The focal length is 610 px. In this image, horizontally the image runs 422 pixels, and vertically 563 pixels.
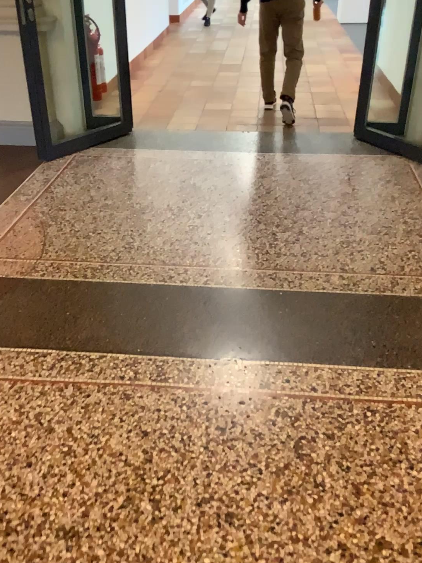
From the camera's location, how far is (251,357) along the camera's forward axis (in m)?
2.36

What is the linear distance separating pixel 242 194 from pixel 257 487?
231cm

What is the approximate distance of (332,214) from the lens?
11.7 feet

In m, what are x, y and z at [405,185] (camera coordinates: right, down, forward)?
(1.25, -0.62, 3.99)

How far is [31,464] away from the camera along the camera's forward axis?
1.88 meters

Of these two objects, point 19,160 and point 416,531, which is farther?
point 19,160

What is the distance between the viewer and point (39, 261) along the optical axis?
3052mm

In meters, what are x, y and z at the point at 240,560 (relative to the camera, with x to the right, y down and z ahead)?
(0.08, 0.73, 1.60)

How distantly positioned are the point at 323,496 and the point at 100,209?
7.65 feet

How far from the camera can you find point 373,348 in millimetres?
2426

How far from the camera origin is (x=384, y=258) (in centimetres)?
310

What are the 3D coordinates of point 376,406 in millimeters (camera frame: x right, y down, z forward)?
(572, 433, 2130)

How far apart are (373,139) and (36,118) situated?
2492mm

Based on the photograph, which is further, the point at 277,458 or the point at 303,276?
the point at 303,276

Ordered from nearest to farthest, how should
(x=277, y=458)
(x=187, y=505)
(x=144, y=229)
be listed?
(x=187, y=505) → (x=277, y=458) → (x=144, y=229)

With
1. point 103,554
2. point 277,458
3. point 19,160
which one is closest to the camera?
point 103,554

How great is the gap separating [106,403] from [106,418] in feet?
0.25

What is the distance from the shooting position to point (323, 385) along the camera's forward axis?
2.23 m

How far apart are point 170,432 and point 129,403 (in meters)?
0.21

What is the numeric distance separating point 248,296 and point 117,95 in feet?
8.76

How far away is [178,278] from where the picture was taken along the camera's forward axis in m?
2.90

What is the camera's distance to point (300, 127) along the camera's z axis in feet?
16.5
